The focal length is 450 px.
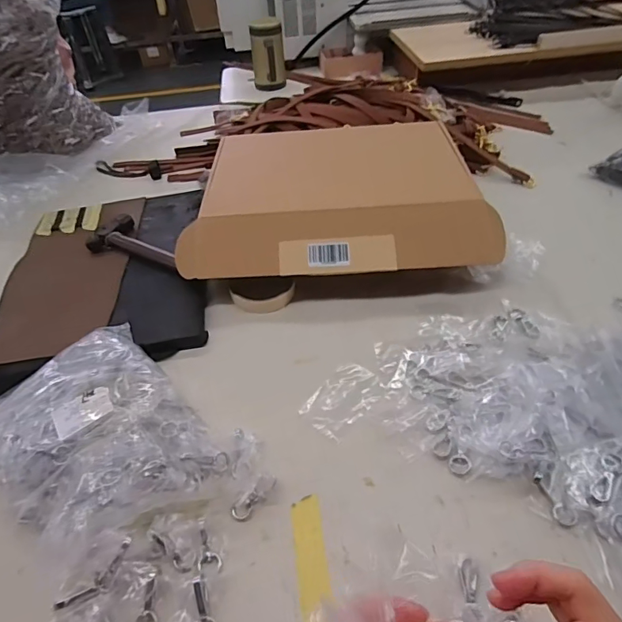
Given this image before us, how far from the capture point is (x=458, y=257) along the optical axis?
56.6 cm

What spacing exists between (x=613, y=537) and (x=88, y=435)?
0.431 m

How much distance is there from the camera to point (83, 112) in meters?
0.931

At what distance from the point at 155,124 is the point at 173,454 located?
85.5cm

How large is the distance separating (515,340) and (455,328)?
63 millimetres

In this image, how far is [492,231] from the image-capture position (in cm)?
55.7

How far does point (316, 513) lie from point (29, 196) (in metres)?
0.695

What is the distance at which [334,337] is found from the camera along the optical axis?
1.731ft

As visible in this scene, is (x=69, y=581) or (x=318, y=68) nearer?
(x=69, y=581)

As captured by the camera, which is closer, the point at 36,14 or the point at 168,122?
the point at 36,14

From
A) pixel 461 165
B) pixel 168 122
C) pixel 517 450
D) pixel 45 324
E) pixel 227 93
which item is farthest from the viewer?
pixel 227 93

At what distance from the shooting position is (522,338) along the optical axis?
50.9 centimetres

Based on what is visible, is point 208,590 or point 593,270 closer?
point 208,590

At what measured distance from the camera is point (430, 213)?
0.567m

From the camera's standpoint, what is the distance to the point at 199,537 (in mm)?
365

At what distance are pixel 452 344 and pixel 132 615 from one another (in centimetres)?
37.8

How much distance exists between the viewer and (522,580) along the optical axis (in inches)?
9.72

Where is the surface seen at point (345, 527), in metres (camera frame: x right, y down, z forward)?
(0.027, 0.179, 0.376)

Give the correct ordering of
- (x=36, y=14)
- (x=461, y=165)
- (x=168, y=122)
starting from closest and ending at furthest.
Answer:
(x=461, y=165) < (x=36, y=14) < (x=168, y=122)

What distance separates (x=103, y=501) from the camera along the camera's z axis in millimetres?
360

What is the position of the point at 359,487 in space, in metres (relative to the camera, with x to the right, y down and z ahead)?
(0.042, 0.155, 0.400)

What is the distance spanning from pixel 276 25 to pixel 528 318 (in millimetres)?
999

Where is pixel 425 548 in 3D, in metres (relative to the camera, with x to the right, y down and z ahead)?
(0.090, 0.189, 0.365)
